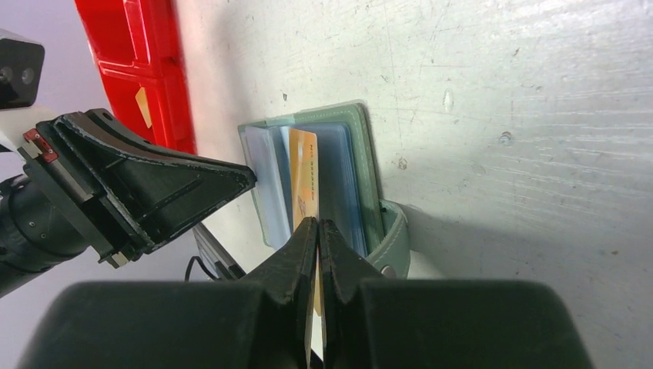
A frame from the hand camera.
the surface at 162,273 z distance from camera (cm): 74
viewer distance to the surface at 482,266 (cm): 11
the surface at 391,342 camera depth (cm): 3
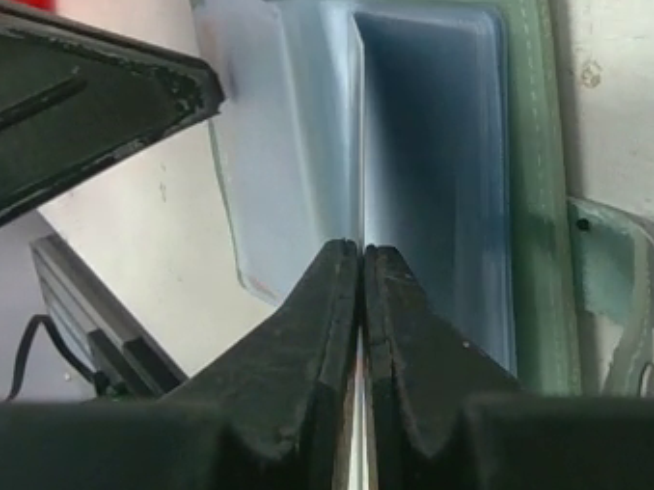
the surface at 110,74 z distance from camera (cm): 22
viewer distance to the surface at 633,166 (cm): 14
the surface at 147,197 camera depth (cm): 40
